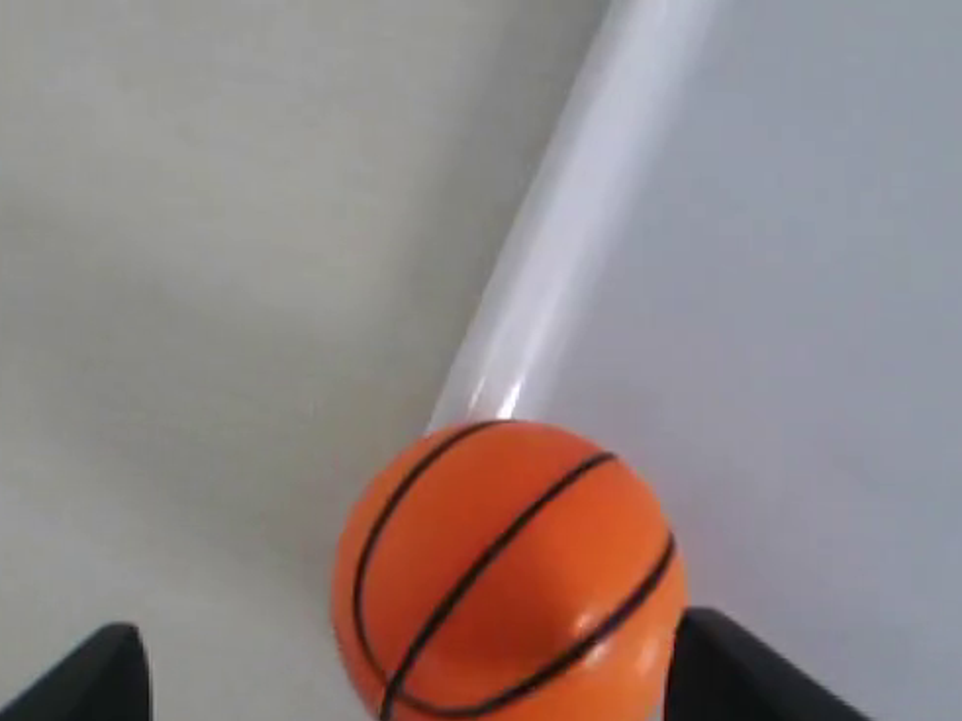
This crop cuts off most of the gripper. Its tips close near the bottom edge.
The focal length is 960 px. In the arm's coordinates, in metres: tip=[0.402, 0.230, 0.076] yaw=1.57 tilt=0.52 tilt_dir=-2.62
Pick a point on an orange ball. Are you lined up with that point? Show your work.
Orange ball: at (508, 598)
Spot straight below the gripper: (457, 674)
Gap right in the picture ≈ 0.008 m
Gap up in the picture ≈ 0.011 m
Picture right, in the arm's axes = (cos(yaw), sin(yaw)) = (cos(1.57), sin(1.57)) = (0.001, 1.000)
Picture up, in the arm's axes = (-sin(yaw), cos(yaw)) = (-1.000, 0.001)
Move = gap right · picture right + gap up · picture up = 0.008 · (0.001, 1.000) + 0.011 · (-1.000, 0.001) = (-0.011, 0.008) m
Target = tip + move = (0.402, 0.230) + (-0.011, 0.008) = (0.391, 0.238) m
Distance to move = √((-0.011)² + 0.008²) = 0.014 m
Lined up (within 0.02 m)? 0.014 < 0.02, so yes
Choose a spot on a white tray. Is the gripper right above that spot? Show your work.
White tray: at (880, 392)
Spot straight below the gripper: (457, 674)
Gap right in the picture ≈ 0.069 m
Gap up in the picture ≈ 0.048 m
Picture right, in the arm's axes = (cos(yaw), sin(yaw)) = (cos(1.57), sin(1.57)) = (0.001, 1.000)
Picture up, in the arm's axes = (-sin(yaw), cos(yaw)) = (-1.000, 0.001)
Move = gap right · picture right + gap up · picture up = 0.069 · (0.001, 1.000) + 0.048 · (-1.000, 0.001) = (-0.048, 0.069) m
Target = tip + move = (0.402, 0.230) + (-0.048, 0.069) = (0.354, 0.299) m
Distance to move = √((-0.048)² + 0.069²) = 0.084 m
Lined up (within 0.02 m)? 0.084 ≥ 0.02, so no
